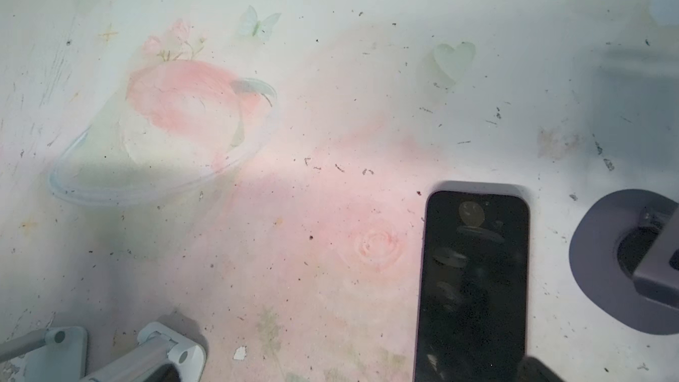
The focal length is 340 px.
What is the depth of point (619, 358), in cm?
21.7
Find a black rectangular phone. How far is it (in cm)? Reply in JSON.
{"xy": [471, 332], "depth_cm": 23.4}
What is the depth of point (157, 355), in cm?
26.1
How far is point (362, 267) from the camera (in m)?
0.271
